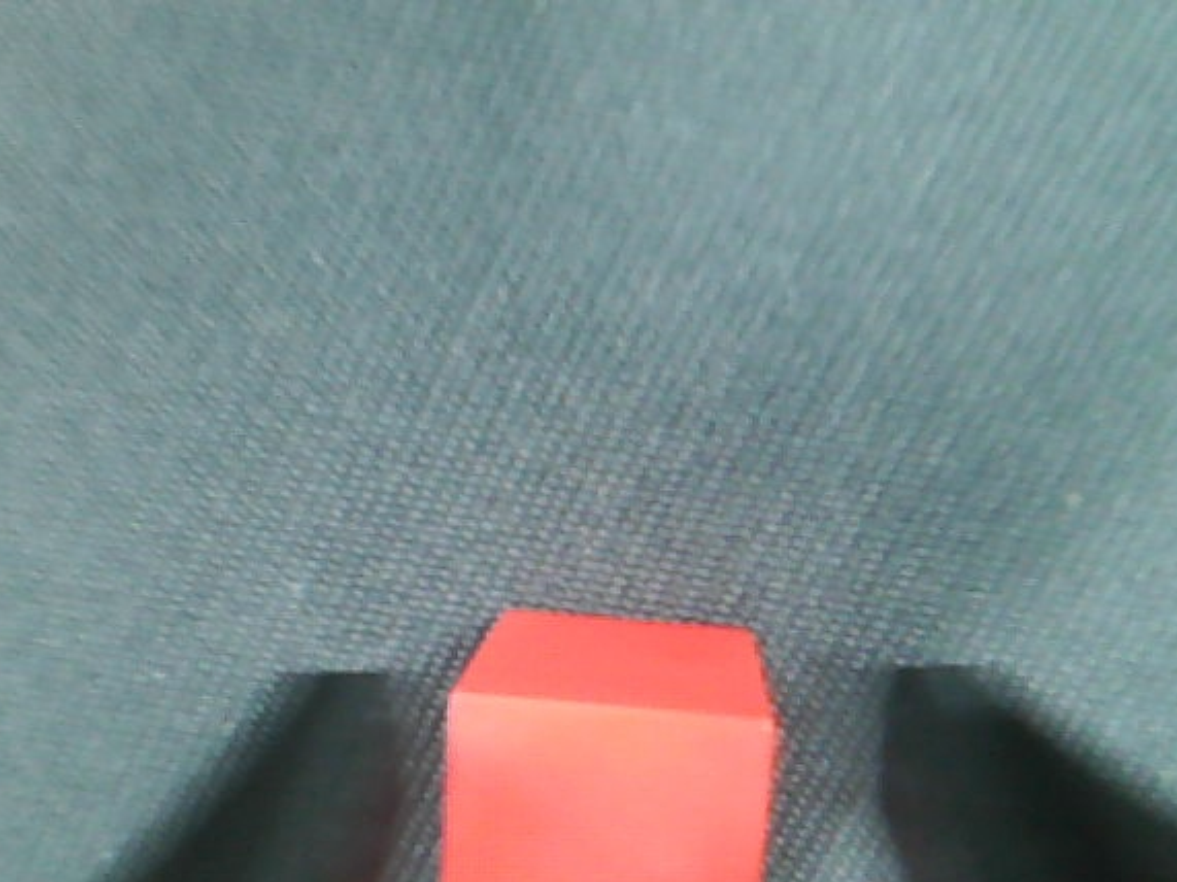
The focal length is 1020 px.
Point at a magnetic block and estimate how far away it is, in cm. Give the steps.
Location: (607, 802)
Opposite edges: (444, 797), (769, 813)
Size in pixels = √((769 - 444)² + (813 - 797)²) = 325 px
Actual size ≈ 3.4 cm
Distance from the camera = focal length · actual size / size in pixels = 1020 · 3.4 / 325 = 10.7 cm
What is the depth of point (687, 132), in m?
0.130
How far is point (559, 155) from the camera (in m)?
0.131
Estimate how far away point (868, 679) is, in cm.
13.7
